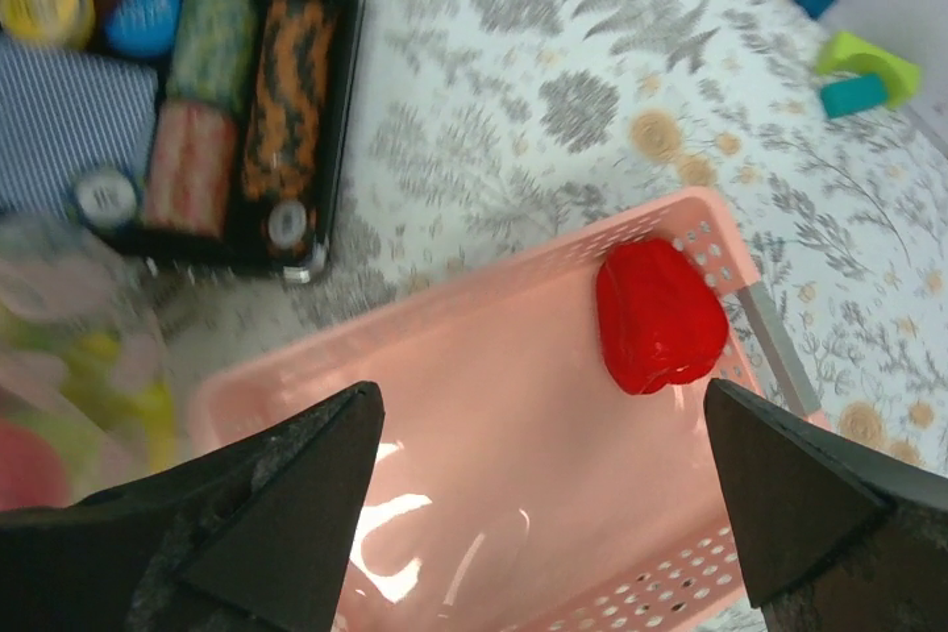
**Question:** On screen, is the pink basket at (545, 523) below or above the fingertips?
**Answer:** below

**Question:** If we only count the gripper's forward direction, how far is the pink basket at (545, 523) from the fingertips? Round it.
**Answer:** 2 in

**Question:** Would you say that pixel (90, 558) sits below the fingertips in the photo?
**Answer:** yes

